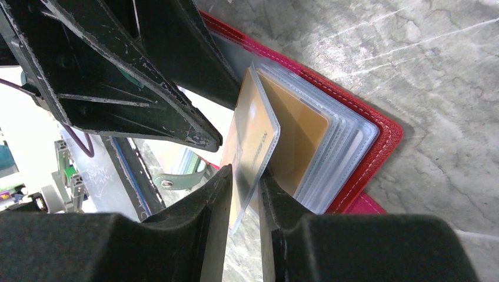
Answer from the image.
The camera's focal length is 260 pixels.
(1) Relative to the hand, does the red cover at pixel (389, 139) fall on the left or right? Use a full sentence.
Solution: Aligning the TCP with the red cover at pixel (389, 139) requires a shift to the right.
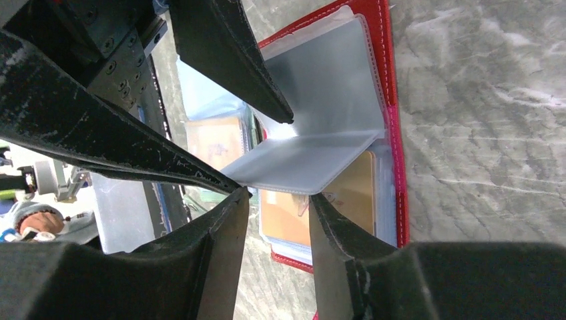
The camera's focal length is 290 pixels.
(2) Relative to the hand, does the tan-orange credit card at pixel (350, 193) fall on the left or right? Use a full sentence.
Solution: Aligning the TCP with the tan-orange credit card at pixel (350, 193) requires a shift to the right.
